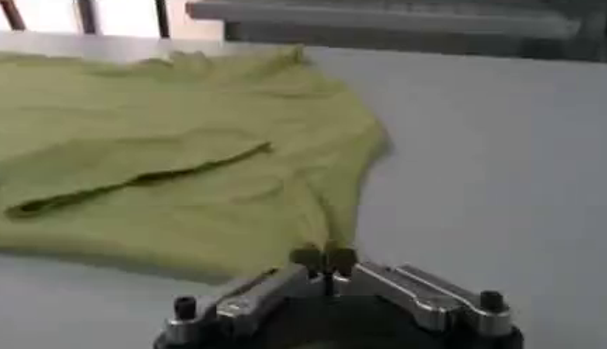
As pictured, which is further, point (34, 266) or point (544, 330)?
point (34, 266)

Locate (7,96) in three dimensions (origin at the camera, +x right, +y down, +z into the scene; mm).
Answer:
(-271, -72, 426)

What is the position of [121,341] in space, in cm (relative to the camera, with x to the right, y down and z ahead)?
(-7.4, 6.8, 19.3)

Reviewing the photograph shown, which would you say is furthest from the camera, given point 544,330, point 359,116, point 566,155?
point 359,116

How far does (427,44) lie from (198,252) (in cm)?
126.6

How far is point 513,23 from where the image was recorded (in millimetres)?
1003

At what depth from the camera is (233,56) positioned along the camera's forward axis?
507mm

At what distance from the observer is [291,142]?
34.7cm

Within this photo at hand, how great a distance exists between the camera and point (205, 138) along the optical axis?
0.348 m

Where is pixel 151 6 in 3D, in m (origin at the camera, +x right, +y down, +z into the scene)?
(-0.578, -0.636, 1.749)

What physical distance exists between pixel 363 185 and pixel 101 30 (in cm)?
185.9

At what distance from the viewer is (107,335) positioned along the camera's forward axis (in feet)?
0.640

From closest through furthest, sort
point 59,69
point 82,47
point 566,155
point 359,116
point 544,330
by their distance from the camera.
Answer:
point 544,330 < point 566,155 < point 359,116 < point 59,69 < point 82,47

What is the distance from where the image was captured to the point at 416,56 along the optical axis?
53.8 centimetres

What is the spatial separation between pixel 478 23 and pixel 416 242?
0.912 metres

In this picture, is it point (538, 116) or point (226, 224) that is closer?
point (226, 224)

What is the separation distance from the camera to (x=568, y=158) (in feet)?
1.077

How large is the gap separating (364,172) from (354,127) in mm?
64

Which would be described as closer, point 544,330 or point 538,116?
point 544,330

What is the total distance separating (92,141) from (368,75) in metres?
0.276

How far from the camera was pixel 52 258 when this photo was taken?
0.238 meters

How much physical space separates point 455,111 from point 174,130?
0.774ft

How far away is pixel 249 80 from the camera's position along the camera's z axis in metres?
0.463
